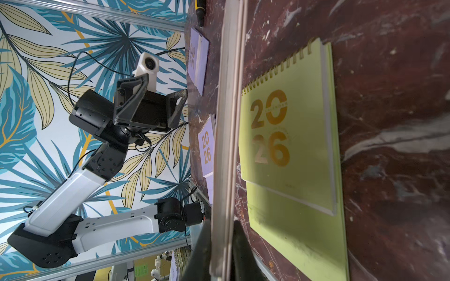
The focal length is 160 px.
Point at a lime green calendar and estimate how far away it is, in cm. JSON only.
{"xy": [288, 128], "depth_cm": 16.5}
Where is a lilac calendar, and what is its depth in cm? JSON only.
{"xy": [199, 46], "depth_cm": 49.6}
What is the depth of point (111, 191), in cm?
70.8
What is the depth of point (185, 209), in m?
0.503
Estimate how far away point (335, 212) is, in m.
0.131
